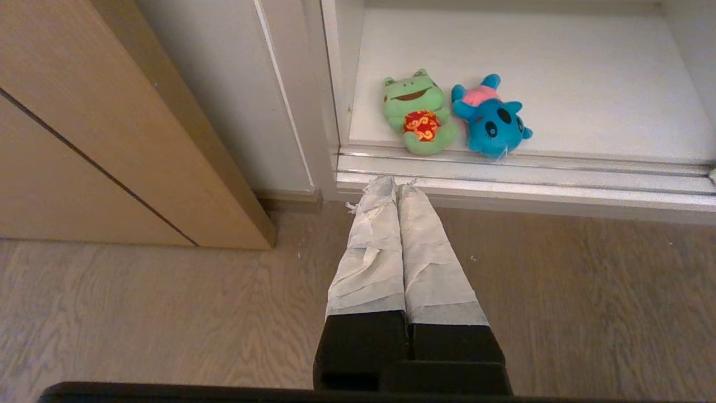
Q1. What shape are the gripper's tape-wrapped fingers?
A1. Long and tapered

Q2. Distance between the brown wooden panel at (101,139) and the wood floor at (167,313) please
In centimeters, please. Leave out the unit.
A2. 44.0

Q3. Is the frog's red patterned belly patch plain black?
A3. No, it's red and yellow.

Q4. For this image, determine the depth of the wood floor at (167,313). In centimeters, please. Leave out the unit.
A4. 71.1

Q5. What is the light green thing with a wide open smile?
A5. It is a soft toy that looks like a frog.

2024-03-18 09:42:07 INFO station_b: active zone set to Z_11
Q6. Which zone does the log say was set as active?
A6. The active zone was set to Z_11.

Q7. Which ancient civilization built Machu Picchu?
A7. The Inca

